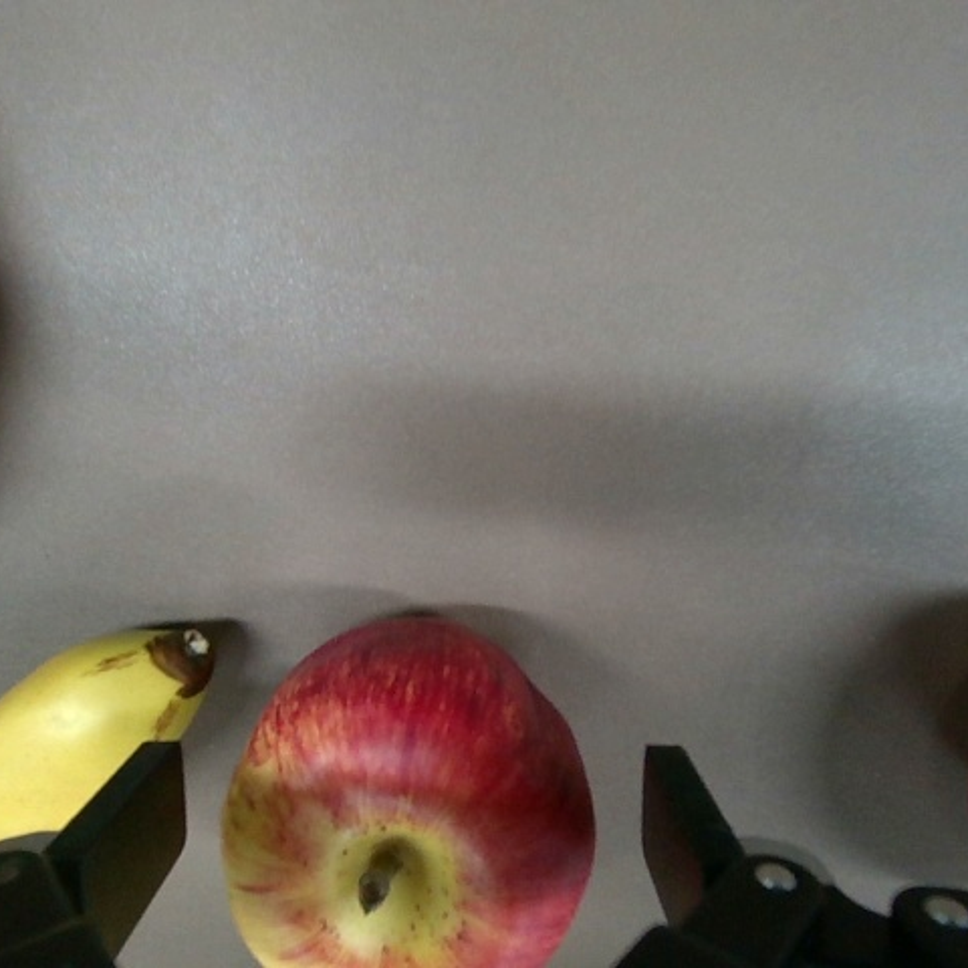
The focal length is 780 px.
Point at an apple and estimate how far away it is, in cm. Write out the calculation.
Location: (408, 815)
Opposite edges: (228, 791), (587, 791)
Size in pixels = 587 - 228 = 359 px
True size ≈ 6.6 cm
Distance = focal length * true size / size in pixels = 780 * 6.6 / 359 = 14.3 cm
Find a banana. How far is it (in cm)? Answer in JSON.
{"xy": [19, 771], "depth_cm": 16.5}
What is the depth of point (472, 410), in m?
0.184
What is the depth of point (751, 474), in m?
0.185
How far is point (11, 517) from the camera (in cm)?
19.2
